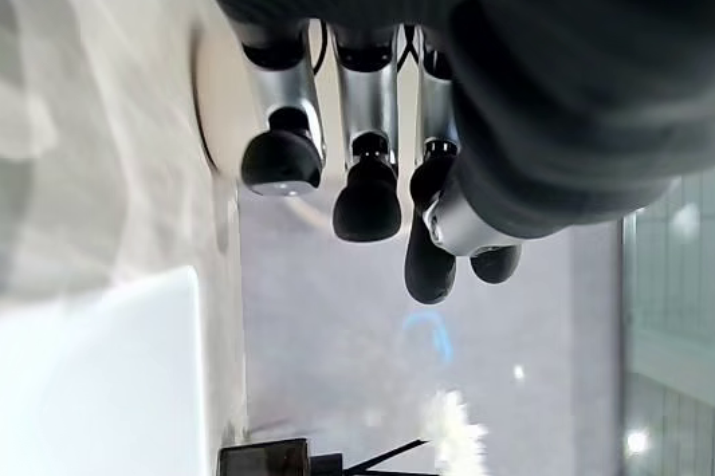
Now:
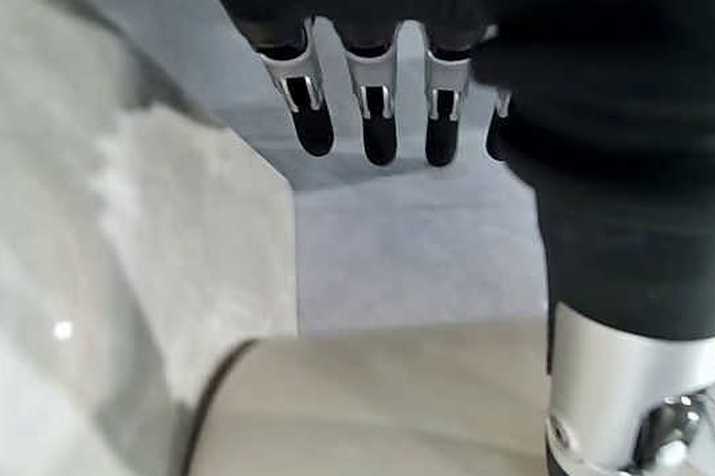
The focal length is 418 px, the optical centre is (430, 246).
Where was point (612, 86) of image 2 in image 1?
on the gripper
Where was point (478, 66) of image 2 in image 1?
on the gripper
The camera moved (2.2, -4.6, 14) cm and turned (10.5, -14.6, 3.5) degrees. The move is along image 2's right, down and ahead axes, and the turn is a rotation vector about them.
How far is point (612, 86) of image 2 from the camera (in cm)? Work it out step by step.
Same point in image 1: it moves with the camera, so can't triangulate
Depth ≈ 4.9 cm
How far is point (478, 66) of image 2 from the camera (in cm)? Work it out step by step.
Same point in image 1: it moves with the camera, so can't triangulate
Depth ≈ 6.2 cm
